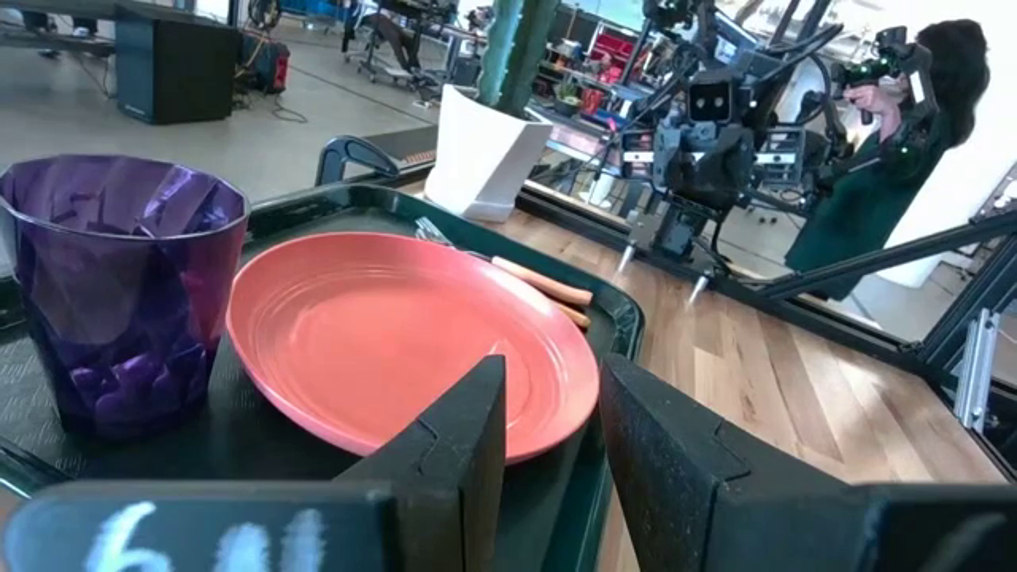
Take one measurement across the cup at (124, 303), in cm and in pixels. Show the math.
Physical span ≈ 13.3 cm
Edge pixels: (124, 158), (124, 437)
Span in the image = 437 - 158 = 279 px
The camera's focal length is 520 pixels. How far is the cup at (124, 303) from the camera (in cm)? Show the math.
Distance = focal length × physical span / span in the image = 520 × 13.3 / 279 = 24.8 cm
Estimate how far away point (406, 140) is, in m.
4.10
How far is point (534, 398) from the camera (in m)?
0.36
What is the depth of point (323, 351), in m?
0.34
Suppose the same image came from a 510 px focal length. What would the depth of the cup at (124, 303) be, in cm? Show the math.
Distance = focal length × physical span / span in the image = 510 × 13.3 / 279 = 24.3 cm
